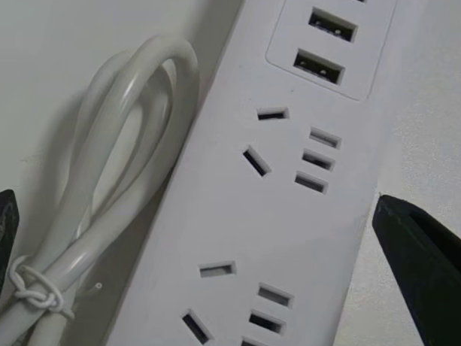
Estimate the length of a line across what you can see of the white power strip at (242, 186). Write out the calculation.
Physical size ≈ 4.7 cm
Edge pixels: (175, 168), (365, 220)
Size in pixels = √((365 - 175)² + (220 - 168)²) = 197 px
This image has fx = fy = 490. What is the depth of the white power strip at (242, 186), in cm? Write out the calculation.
Distance from the camera = focal length · physical size / size in pixels = 490 · 4.7 / 197 = 11.7 cm
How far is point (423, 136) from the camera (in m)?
0.155
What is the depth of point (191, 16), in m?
0.155
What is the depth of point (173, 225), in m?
0.108
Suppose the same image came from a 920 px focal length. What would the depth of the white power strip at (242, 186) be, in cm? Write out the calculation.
Distance from the camera = focal length · physical size / size in pixels = 920 · 4.7 / 197 = 21.9 cm
